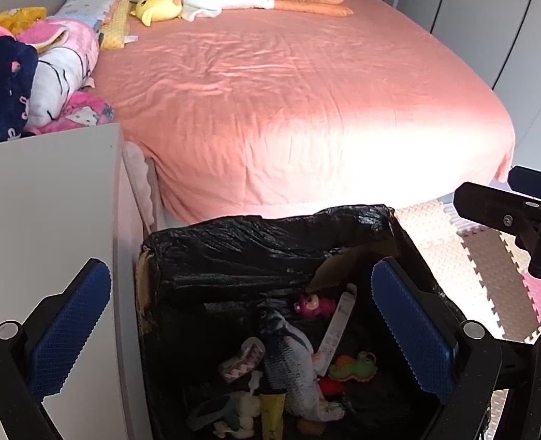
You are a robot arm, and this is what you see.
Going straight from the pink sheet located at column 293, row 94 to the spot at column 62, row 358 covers 916 millimetres.
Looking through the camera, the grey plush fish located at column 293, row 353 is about 423 millimetres away.
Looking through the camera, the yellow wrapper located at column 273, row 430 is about 377 millimetres away.
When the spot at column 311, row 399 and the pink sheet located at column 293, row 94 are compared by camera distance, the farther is the pink sheet located at column 293, row 94.
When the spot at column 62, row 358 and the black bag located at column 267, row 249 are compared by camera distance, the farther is the black bag located at column 267, row 249.
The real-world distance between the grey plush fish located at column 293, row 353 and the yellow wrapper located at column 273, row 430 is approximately 121 millimetres.
